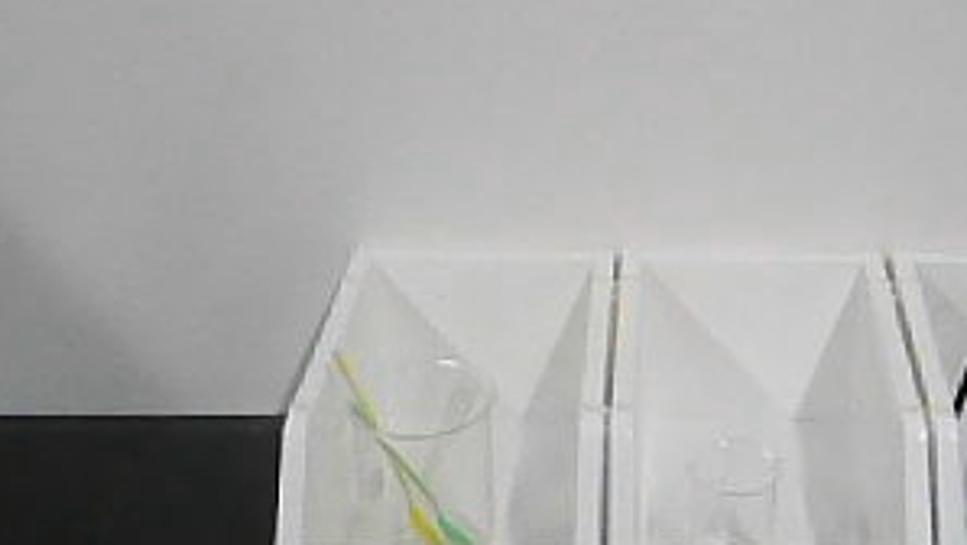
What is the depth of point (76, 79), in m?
0.899
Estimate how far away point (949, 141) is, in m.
0.905
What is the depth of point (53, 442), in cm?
98.1
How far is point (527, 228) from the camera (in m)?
0.937
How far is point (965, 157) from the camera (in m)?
0.909
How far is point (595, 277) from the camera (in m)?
0.928
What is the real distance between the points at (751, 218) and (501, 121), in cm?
15.5
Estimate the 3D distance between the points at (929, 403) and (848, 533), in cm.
12.1
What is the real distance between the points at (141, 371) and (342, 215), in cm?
16.8
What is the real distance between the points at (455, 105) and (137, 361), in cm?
26.1
